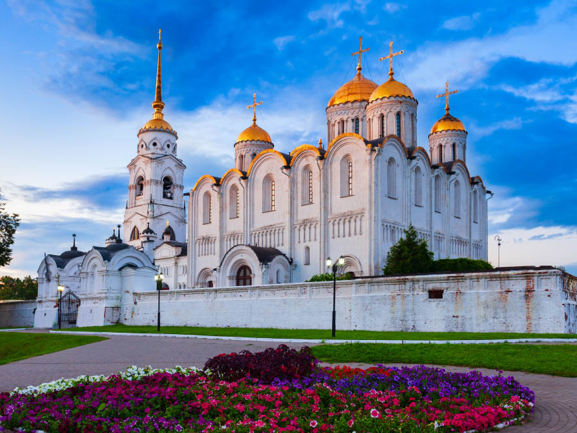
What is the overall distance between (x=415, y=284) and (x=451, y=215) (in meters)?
23.8

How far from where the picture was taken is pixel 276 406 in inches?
286

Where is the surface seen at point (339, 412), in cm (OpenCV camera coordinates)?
(65, 249, 712)

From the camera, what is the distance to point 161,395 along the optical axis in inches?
304

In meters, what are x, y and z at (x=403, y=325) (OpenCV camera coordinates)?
(4.93, 4.66, 24.16)

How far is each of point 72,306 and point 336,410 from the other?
39.8 metres

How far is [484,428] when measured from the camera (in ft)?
22.1

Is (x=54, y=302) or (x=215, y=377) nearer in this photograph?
(x=215, y=377)

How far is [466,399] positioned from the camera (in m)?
7.78

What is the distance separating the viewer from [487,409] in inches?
274

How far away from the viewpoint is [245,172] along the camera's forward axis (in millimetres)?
51143

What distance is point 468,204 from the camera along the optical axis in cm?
4891

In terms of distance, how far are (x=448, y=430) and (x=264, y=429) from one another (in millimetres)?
2201

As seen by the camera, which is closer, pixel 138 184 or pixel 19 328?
pixel 19 328

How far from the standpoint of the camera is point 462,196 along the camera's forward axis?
48.6 meters

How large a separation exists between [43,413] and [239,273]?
35.6 m

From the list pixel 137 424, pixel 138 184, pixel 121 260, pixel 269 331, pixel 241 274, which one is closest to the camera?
pixel 137 424

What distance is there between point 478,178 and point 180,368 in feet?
148

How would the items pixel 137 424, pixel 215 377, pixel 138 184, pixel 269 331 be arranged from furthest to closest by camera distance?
1. pixel 138 184
2. pixel 269 331
3. pixel 215 377
4. pixel 137 424

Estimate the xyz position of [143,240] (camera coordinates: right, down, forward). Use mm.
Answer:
(-14466, 2365, 55832)

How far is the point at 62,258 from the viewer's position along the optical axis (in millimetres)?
47971

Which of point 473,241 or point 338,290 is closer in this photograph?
point 338,290

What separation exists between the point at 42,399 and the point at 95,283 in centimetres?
3016
